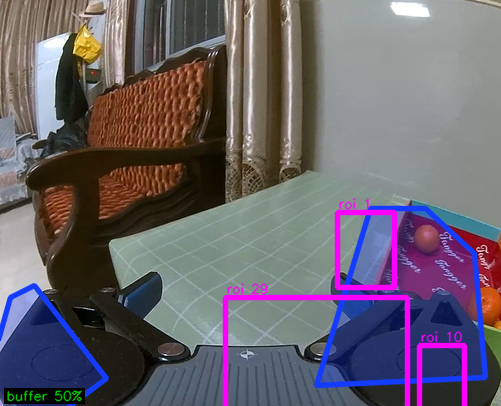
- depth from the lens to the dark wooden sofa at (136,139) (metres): 1.04
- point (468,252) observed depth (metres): 0.28
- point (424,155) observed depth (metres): 0.51
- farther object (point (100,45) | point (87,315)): point (100,45)
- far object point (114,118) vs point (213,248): point (114,118)
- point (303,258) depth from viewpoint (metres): 0.30
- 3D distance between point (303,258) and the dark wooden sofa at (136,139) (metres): 0.99
